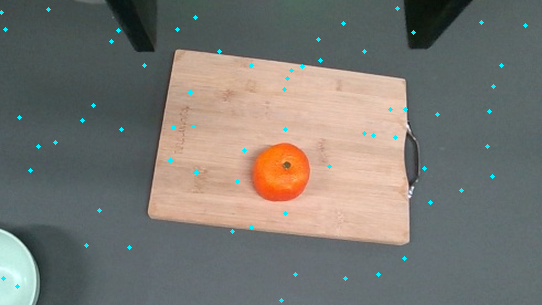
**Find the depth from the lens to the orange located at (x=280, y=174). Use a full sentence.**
The distance between the lens and the orange located at (x=280, y=174) is 49.6 cm.

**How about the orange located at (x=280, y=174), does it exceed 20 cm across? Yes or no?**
no

